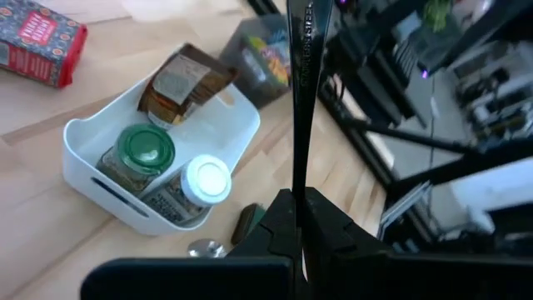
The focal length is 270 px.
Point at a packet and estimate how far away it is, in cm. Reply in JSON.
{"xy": [193, 76], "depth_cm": 30.2}
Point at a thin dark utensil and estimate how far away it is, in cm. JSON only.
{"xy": [310, 12], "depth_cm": 7.9}
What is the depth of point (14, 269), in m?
0.21
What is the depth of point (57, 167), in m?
0.26
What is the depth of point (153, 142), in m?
0.21
